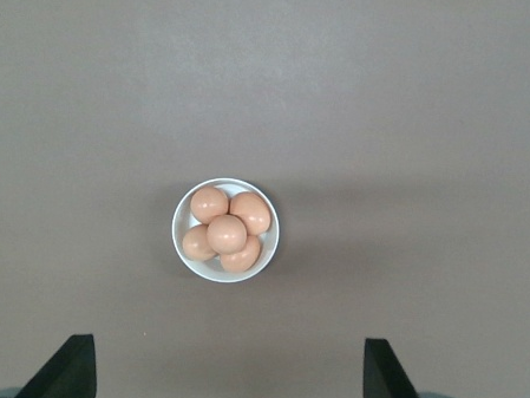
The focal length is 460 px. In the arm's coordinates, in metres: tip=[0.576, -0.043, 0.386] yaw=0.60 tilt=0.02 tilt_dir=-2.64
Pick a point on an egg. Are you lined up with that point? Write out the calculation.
Egg: at (246, 206)
Spot straight below the gripper: (256, 199)
Offset right in the image ~ -0.011 m
Offset up in the image ~ -0.007 m
Image right, in the arm's axes = (cos(yaw), sin(yaw)) = (cos(0.60), sin(0.60)) = (0.825, 0.565)
Image up, in the arm's axes = (-sin(yaw), cos(yaw)) = (-0.565, 0.825)
Move = offset right * image right + offset up * image up = -0.011 * (0.825, 0.565) + (-0.007) * (-0.565, 0.825) = (-0.005, -0.012) m
New position = tip + move = (0.576, -0.043) + (-0.005, -0.012) = (0.571, -0.055) m
Distance to move = sqrt((-0.005)**2 + (-0.012)**2) = 0.013 m
Lined up (within 0.02 m)? 0.013 < 0.02, so yes
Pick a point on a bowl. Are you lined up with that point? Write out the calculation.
Bowl: at (183, 221)
Spot straight below the gripper: (256, 199)
Offset right in the image ~ -0.084 m
Offset up in the image ~ -0.026 m
Image right, in the arm's axes = (cos(yaw), sin(yaw)) = (cos(0.60), sin(0.60)) = (0.825, 0.565)
Image up, in the arm's axes = (-sin(yaw), cos(yaw)) = (-0.565, 0.825)
Move = offset right * image right + offset up * image up = -0.084 * (0.825, 0.565) + (-0.026) * (-0.565, 0.825) = (-0.055, -0.069) m
New position = tip + move = (0.576, -0.043) + (-0.055, -0.069) = (0.521, -0.112) m
Distance to move = sqrt((-0.055)**2 + (-0.069)**2) = 0.088 m
Lined up (within 0.02 m)? 0.088 >= 0.02, so no
